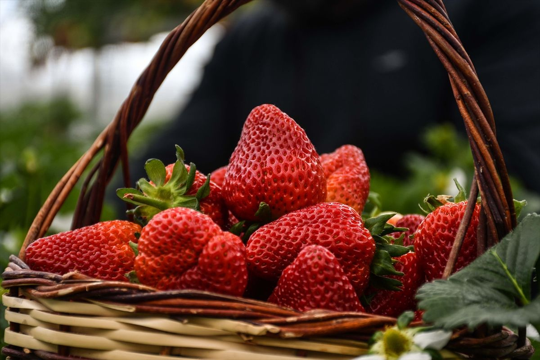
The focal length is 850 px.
* **max dimension of the green strawberry calyx seen at column 164, row 189:** 4 cm
* **physical length of the pile of strawberry seen at column 265, row 231:** 18 cm
* **lens-to-pile of strawberry seen at column 265, row 231 distance:** 33 cm
* **estimated depth of the red strawberry seen at column 313, row 231:** 32 cm
* **estimated depth of the green strawberry calyx seen at column 164, row 189:** 35 cm
* **breadth of the red strawberry seen at column 313, row 231:** 4 cm
